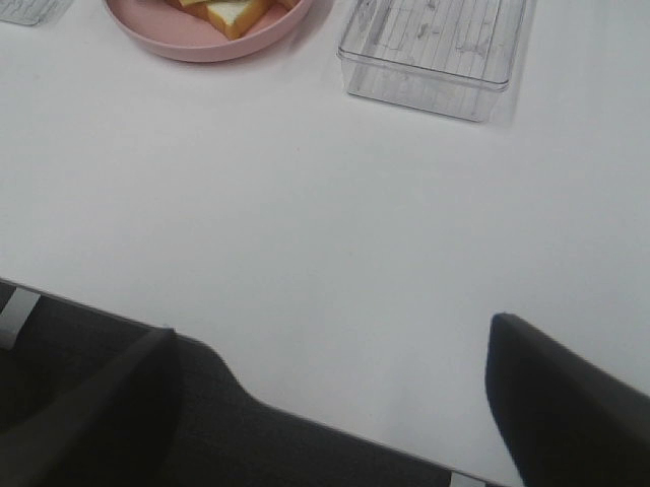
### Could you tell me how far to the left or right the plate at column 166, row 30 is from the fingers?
Left by 5.4 inches.

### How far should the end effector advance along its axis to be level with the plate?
Approximately 15.9 inches.

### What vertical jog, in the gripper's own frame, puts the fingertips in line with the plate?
Up by 2.8 inches.

